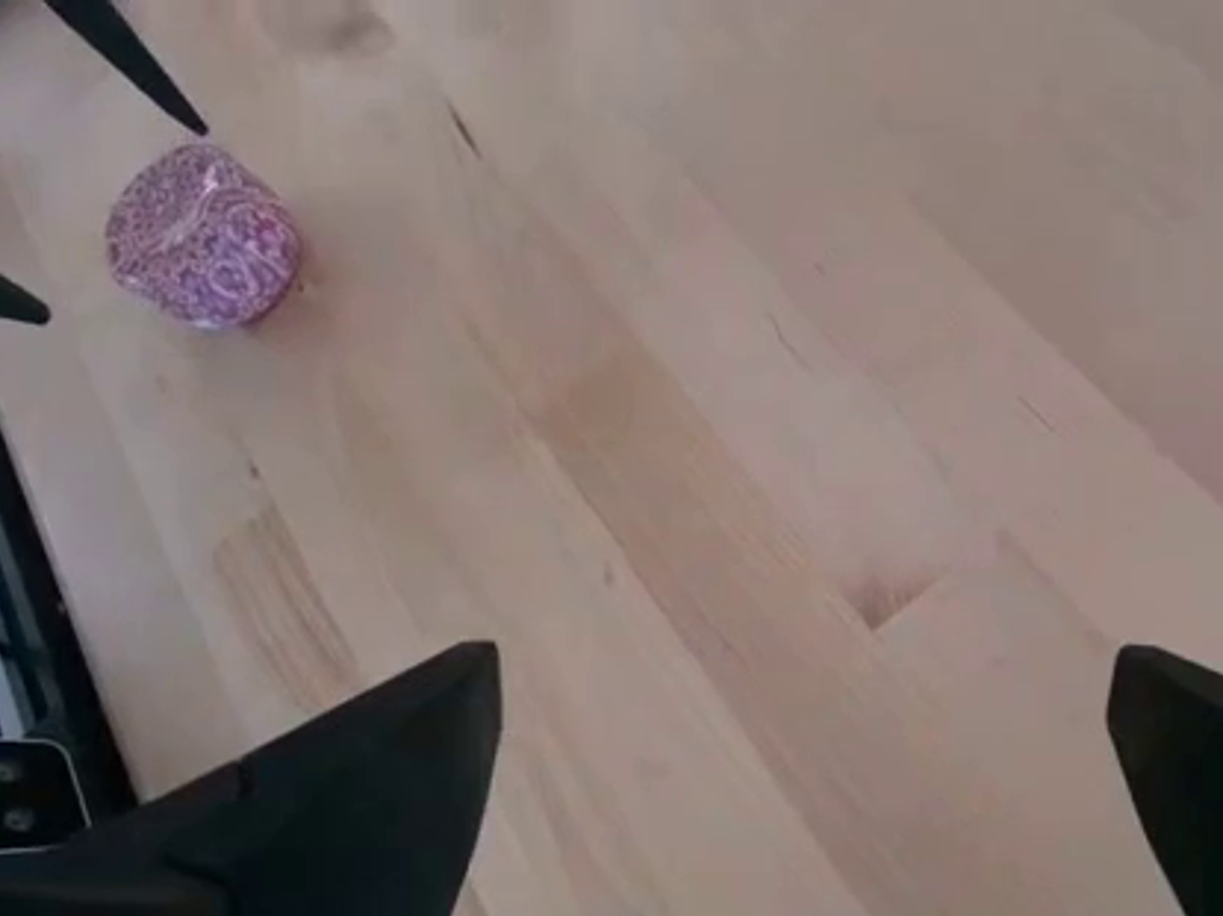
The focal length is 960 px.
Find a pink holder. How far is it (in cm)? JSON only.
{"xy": [204, 237], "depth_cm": 33.8}
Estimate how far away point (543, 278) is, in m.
0.342
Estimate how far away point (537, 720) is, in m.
0.295
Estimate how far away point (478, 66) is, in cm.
38.2
